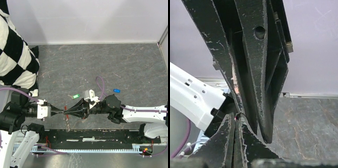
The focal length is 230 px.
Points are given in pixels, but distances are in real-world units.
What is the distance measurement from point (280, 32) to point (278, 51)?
15 mm

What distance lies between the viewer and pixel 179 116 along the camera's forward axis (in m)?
0.566

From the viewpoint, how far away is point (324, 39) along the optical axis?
62.0cm

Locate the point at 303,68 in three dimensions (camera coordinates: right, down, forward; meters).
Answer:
(0.142, -0.044, 0.672)

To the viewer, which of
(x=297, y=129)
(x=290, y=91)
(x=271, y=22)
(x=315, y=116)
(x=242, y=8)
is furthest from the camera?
(x=290, y=91)

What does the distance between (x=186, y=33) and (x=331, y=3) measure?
390 millimetres

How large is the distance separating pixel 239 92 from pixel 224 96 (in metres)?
0.228

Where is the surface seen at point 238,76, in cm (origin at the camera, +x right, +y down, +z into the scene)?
(-1.2, -0.5, 16.6)

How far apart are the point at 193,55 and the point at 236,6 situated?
0.561 metres

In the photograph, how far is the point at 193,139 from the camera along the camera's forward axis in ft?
1.651

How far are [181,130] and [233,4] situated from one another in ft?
1.425

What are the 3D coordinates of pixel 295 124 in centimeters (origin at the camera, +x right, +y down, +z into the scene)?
(9.8, 9.7, 54.5)

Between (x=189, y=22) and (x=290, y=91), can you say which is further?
(x=290, y=91)

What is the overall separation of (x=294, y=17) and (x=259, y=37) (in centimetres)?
46.8

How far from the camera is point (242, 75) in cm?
16.7

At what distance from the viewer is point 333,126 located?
53.9cm

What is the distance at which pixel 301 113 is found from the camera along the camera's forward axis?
1.904 ft

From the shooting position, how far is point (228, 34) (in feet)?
0.537

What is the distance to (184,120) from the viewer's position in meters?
0.556

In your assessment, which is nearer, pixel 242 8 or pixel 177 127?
pixel 242 8

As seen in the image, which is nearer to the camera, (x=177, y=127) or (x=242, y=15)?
(x=242, y=15)

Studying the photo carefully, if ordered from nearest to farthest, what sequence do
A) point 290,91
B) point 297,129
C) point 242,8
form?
point 242,8, point 297,129, point 290,91

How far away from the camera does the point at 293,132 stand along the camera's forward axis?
52.3 centimetres
